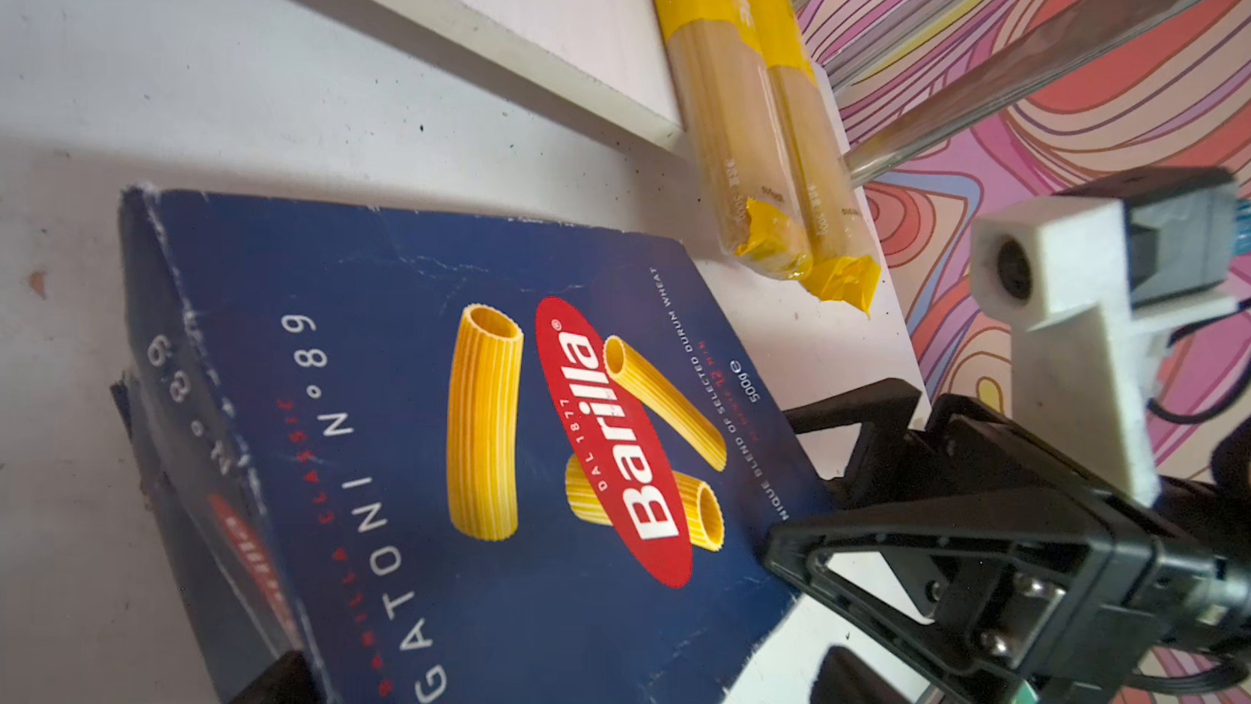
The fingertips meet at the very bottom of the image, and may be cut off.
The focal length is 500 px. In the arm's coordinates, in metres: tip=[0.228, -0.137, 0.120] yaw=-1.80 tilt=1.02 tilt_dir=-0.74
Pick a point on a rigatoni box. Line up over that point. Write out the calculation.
Rigatoni box: pixel (475, 465)
Where the gripper would land: (537, 682)
Gap right in the picture ≈ -0.010 m
Gap up in the picture ≈ 0.042 m
Picture right, in the arm's axes = (cos(yaw), sin(yaw)) = (cos(-1.80), sin(-1.80)) = (-0.227, -0.974)
Picture up, in the arm's axes = (-sin(yaw), cos(yaw)) = (0.974, -0.227)
Move = gap right * picture right + gap up * picture up = -0.010 * (-0.227, -0.974) + 0.042 * (0.974, -0.227) = (0.043, 0.000) m
Target = tip + move = (0.228, -0.137) + (0.043, 0.000) = (0.271, -0.137) m
Distance to move = sqrt(0.043^2 + 0.000^2) = 0.043 m
Lined up before moving (within 0.02 m)? 0.043 >= 0.02, so no
